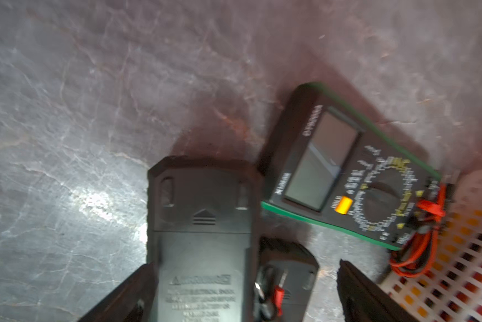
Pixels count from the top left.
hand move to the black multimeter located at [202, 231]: left 2.4 cm; up 1.1 cm; forward 1.4 cm
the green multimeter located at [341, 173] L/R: right
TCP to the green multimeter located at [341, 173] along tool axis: 5.8 cm
